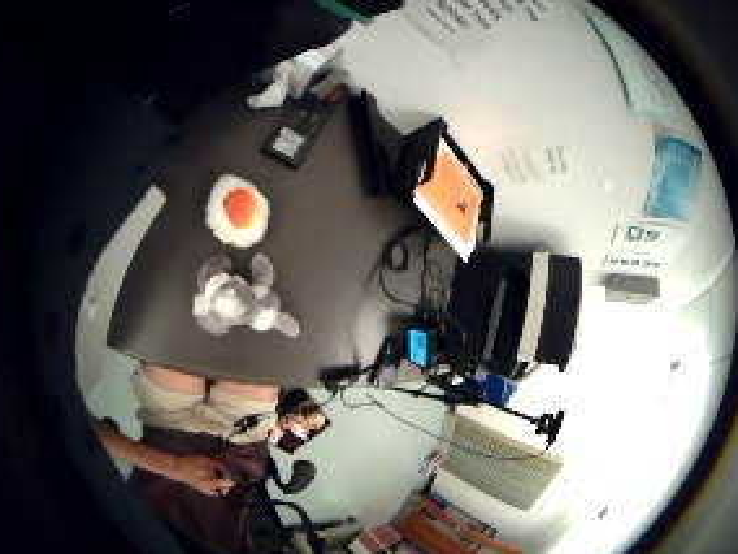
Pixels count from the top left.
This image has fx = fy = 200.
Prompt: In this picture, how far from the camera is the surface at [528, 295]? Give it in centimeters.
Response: Close to 73.6 centimeters.

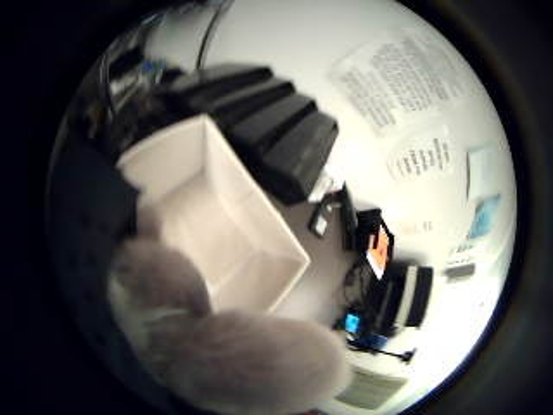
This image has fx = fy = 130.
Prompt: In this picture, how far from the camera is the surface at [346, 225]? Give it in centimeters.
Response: Close to 56.6 centimeters.

